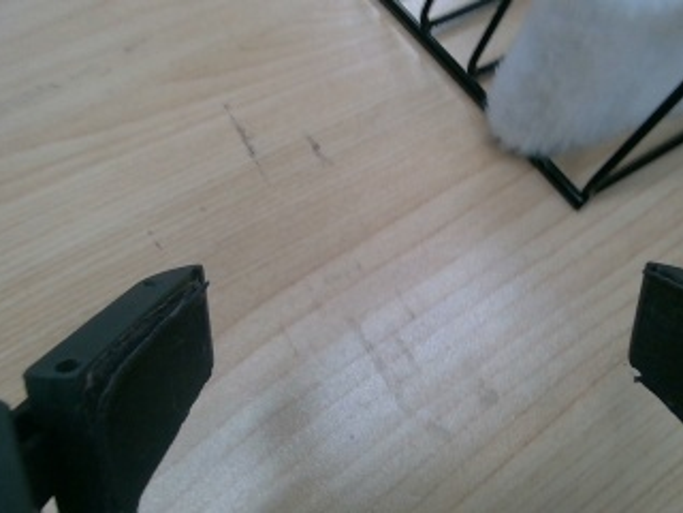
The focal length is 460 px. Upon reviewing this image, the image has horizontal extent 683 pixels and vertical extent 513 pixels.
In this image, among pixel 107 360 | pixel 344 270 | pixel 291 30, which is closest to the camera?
pixel 107 360

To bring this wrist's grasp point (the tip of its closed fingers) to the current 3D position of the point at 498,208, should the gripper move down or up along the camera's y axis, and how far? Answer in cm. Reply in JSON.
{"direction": "up", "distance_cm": 2.2}

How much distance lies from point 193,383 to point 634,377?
114mm

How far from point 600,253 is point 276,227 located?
10.4 centimetres

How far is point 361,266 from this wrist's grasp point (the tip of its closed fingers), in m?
0.036

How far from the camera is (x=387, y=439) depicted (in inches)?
4.86

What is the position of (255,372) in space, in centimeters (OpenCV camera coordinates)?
(-2.5, 3.4, 13.5)

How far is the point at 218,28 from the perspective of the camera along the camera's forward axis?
0.199 meters

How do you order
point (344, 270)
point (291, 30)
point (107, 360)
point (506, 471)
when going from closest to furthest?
point (107, 360) → point (506, 471) → point (344, 270) → point (291, 30)

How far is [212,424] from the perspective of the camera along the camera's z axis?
0.130 m

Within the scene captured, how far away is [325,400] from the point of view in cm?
12.9

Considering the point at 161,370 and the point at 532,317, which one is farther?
the point at 532,317

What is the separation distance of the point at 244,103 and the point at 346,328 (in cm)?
9.8

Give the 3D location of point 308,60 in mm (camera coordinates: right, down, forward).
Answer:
(-13, -78, 186)

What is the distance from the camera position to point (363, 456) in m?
0.122

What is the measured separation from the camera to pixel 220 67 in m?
0.189

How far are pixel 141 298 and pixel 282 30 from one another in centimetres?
15.4

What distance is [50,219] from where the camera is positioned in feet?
0.541

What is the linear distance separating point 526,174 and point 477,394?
0.250 feet

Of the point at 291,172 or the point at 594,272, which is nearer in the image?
the point at 594,272

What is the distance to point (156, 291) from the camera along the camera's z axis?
0.081 meters

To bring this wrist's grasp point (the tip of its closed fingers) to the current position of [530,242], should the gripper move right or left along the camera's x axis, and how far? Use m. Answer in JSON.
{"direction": "right", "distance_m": 0.043}

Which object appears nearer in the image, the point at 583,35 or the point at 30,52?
the point at 583,35

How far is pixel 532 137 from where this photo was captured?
5.91 inches

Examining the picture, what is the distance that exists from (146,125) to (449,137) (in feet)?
0.374

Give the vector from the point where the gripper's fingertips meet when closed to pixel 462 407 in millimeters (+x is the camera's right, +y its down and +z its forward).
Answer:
(16, 35, 13)

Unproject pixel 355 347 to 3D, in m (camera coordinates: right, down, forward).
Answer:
(0.004, 0.026, 0.135)
